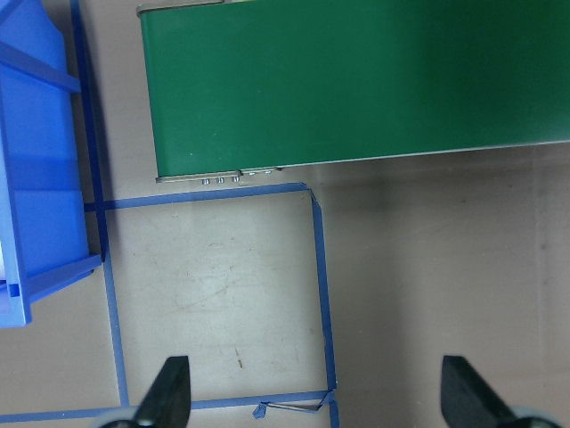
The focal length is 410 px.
Which one is less deep in the scene, the spot at (509, 239) or the spot at (223, 105)?
the spot at (223, 105)

distance camera the spot at (52, 98)
41.0 cm

The spot at (87, 69) — depth?
44.6 cm

If I'm looking through this camera, how far away is the spot at (195, 363)?
47.0 cm

Distance from the spot at (195, 363) to the spot at (87, 69)?
34.7 cm

Could you estimate how far the spot at (177, 312) is from the camera?
46.5 cm

How far would I have to move to get from the spot at (150, 166) to the spot at (177, 312) in a straight line?
16.6 cm

